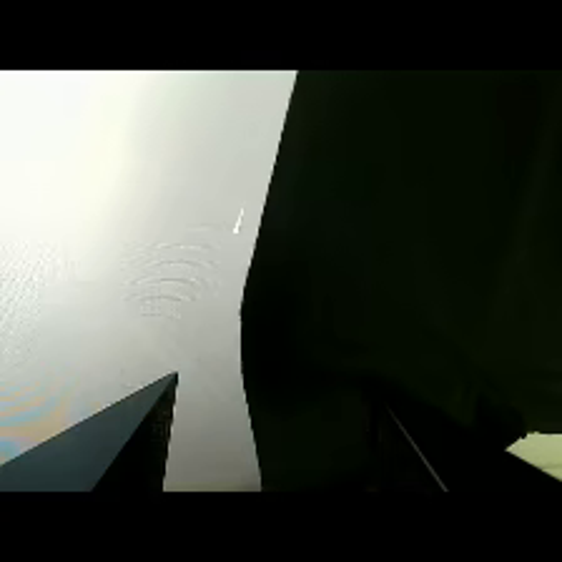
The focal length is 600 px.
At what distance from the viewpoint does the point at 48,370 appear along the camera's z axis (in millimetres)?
177

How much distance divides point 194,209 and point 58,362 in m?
0.061

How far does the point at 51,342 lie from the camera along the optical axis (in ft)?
0.569

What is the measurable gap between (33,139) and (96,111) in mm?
17

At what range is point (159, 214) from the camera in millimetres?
175

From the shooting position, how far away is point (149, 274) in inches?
7.18

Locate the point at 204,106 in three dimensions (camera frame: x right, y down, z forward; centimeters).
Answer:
(-1.6, -5.2, 17.0)

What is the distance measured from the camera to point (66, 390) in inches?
7.19

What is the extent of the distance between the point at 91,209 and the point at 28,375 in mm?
52

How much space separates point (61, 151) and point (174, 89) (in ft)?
0.115

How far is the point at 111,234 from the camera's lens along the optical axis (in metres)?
0.169

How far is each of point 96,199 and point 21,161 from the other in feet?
0.071

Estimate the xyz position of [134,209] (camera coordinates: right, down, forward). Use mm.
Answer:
(-36, -23, 170)

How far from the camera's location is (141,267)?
0.180m

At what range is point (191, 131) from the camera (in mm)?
171

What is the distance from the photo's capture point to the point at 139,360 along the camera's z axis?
194 millimetres

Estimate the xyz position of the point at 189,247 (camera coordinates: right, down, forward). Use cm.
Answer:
(-2.3, -1.4, 18.7)
